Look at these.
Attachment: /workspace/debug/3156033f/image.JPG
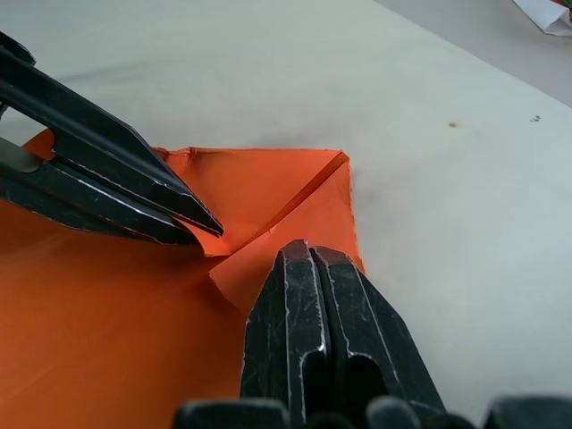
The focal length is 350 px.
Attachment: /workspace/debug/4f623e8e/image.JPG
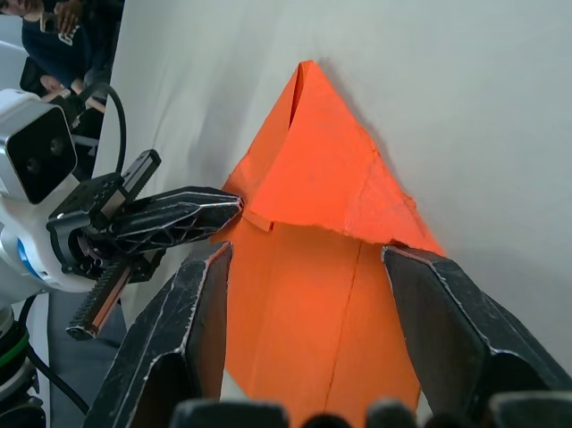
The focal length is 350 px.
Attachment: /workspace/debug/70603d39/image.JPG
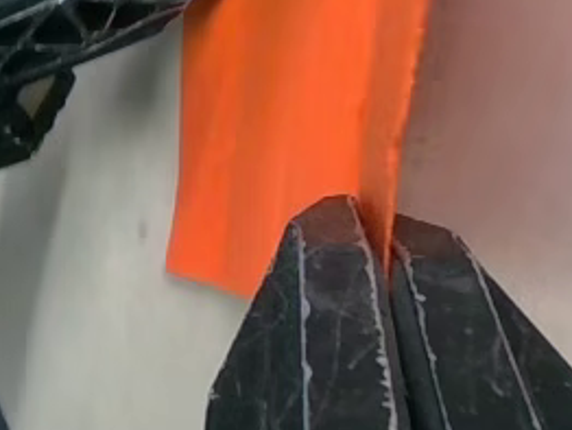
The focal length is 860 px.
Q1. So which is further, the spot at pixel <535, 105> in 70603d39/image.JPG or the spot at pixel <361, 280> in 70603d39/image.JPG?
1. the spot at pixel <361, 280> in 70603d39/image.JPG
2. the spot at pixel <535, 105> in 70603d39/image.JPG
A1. 2. the spot at pixel <535, 105> in 70603d39/image.JPG

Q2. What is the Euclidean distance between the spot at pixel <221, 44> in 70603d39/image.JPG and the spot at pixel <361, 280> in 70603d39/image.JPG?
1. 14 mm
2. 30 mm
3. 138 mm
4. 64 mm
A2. 3. 138 mm

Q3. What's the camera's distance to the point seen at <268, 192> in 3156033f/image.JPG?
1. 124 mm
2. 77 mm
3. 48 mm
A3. 1. 124 mm

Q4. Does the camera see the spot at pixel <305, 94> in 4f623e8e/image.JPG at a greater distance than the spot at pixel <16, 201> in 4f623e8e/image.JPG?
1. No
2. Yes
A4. 1. No

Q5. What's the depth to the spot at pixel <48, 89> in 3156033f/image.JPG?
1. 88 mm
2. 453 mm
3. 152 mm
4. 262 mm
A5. 1. 88 mm

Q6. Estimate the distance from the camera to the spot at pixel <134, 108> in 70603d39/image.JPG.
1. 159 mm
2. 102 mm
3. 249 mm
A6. 3. 249 mm

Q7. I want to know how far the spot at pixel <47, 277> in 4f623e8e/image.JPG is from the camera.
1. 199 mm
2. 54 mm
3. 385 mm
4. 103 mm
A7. 1. 199 mm

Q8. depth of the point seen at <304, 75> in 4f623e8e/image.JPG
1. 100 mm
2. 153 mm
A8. 2. 153 mm

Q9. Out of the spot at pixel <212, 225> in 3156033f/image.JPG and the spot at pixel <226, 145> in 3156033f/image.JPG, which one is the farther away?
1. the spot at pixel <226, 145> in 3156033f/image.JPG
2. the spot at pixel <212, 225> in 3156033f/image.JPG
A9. 1. the spot at pixel <226, 145> in 3156033f/image.JPG

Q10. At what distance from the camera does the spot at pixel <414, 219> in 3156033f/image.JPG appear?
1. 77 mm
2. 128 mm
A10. 2. 128 mm

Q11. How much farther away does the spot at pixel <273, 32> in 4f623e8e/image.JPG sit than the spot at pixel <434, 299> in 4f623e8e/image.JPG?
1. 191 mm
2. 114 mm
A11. 2. 114 mm

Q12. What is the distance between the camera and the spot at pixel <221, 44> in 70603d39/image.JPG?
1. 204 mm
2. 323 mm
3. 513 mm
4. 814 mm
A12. 1. 204 mm

